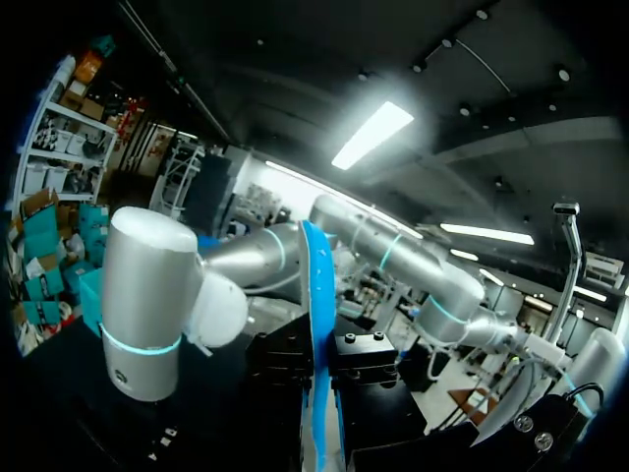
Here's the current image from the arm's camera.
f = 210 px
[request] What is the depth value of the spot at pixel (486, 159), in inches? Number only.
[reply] 78.2
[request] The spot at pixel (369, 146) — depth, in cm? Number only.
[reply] 220.3
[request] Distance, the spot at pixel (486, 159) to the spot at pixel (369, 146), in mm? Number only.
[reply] 1721
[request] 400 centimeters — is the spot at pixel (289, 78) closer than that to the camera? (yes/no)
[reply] Yes
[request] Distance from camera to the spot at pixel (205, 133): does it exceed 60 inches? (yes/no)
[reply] Yes
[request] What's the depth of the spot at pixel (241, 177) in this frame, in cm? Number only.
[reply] 464.6
